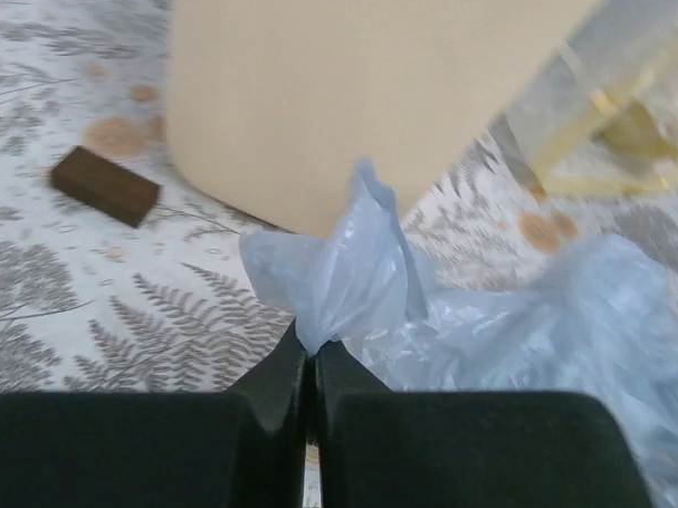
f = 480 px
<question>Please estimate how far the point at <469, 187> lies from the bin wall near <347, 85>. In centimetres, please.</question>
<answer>24.7cm.</answer>
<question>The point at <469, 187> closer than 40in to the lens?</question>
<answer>Yes.</answer>
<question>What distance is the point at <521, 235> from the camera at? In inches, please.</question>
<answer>17.3in.</answer>
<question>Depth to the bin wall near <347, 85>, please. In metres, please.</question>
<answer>0.231m.</answer>
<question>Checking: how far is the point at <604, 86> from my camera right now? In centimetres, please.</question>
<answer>41.5cm.</answer>
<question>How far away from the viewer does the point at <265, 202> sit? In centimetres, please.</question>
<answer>31.5cm.</answer>
